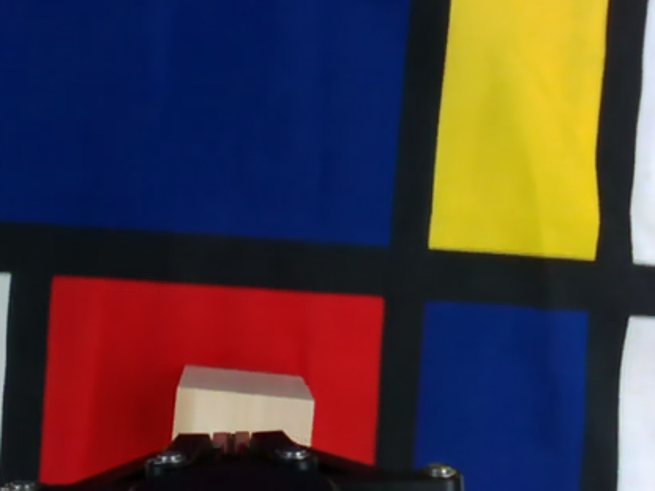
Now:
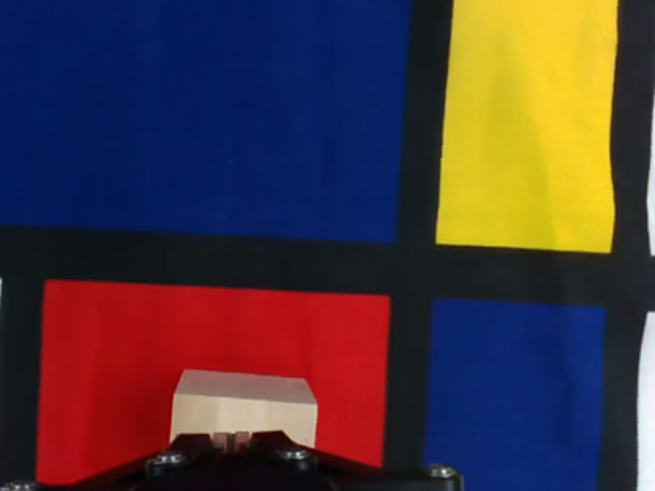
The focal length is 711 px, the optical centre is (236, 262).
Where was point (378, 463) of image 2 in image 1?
[371, 460]
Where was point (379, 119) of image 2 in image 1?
[376, 128]
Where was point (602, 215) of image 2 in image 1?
[587, 223]
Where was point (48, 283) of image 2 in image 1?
[56, 279]
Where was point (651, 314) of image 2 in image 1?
[632, 319]
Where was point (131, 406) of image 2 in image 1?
[133, 400]
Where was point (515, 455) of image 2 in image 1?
[501, 452]
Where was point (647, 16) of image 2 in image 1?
[634, 34]
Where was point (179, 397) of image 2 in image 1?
[180, 392]
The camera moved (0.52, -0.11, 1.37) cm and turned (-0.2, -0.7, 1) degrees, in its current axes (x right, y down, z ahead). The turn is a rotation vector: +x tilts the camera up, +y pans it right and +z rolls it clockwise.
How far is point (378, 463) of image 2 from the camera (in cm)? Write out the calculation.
In image 1: (371, 460)
Lens distortion: small
Without the rotation = (371, 460) rotated by (0.2, 0.7, -1) degrees = (383, 455)
Parallax in y = 455 − 463 = -8 px, too small to triangulate
Estimated depth ≈ 35.9 cm
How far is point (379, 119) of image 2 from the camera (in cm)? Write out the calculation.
In image 1: (376, 128)
Lens distortion: small
Without the rotation = (376, 128) rotated by (0.2, 0.7, -1) degrees = (383, 123)
Parallax in x = 383 − 379 = 4 px, too small to triangulate
Estimated depth ≈ 35.5 cm
